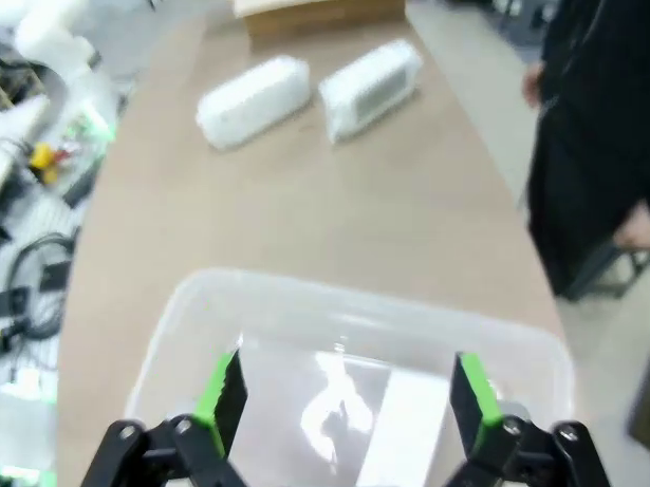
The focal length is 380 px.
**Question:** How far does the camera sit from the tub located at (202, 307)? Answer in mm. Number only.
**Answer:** 336

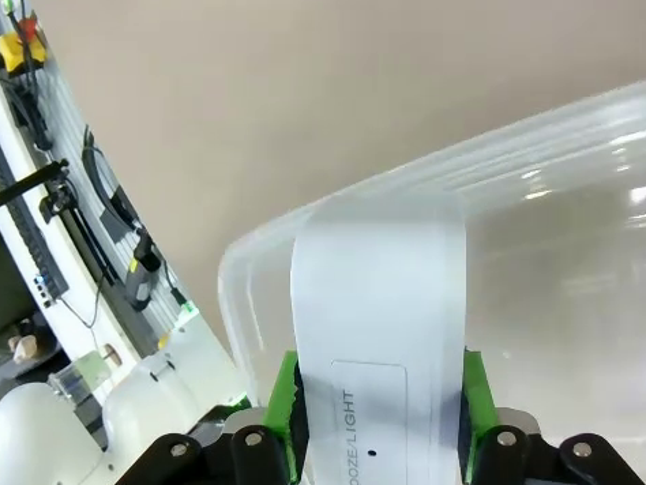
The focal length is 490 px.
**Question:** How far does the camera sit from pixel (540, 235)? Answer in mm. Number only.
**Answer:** 242

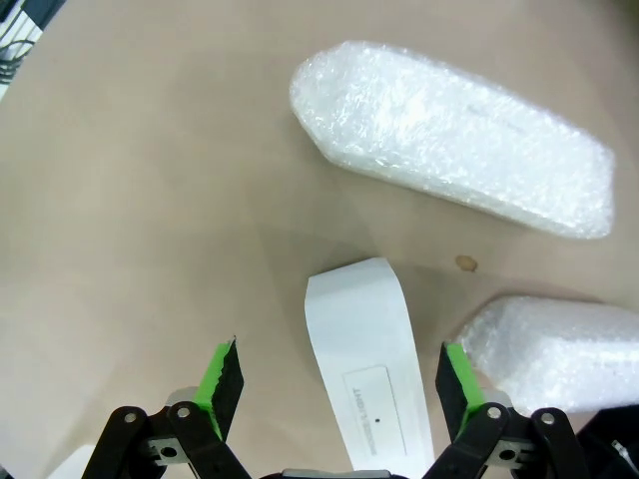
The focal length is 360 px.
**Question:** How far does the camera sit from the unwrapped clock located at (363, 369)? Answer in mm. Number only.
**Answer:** 163

